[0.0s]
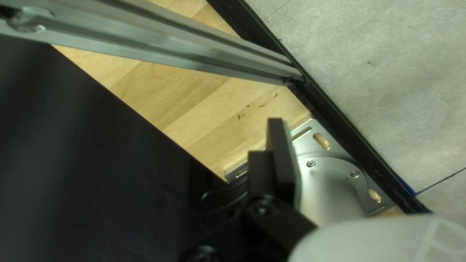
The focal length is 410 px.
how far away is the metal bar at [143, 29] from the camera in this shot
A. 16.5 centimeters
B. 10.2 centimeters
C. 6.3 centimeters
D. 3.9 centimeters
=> A. 16.5 centimeters
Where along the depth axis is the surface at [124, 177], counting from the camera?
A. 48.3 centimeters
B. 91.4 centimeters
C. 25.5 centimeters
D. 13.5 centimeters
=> A. 48.3 centimeters
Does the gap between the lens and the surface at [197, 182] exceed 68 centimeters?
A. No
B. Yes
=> A. No
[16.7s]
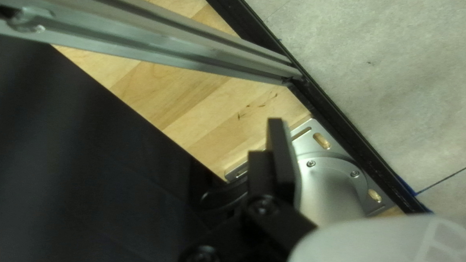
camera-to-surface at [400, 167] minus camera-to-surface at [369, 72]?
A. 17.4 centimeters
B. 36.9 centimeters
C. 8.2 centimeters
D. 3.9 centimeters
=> C. 8.2 centimeters
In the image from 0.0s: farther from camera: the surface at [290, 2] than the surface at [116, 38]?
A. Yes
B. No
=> A. Yes
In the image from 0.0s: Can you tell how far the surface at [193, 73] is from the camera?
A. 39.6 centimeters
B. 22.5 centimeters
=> A. 39.6 centimeters
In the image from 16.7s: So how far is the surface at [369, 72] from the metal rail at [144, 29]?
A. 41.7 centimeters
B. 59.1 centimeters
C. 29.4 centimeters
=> C. 29.4 centimeters
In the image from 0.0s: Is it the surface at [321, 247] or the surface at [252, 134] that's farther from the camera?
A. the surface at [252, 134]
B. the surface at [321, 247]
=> A. the surface at [252, 134]
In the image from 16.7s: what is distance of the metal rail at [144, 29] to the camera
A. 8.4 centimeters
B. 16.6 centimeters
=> B. 16.6 centimeters
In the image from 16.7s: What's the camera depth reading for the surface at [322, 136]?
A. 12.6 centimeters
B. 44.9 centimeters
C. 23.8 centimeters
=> B. 44.9 centimeters
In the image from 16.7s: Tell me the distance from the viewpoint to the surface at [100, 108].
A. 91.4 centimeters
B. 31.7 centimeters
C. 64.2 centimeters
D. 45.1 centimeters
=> D. 45.1 centimeters
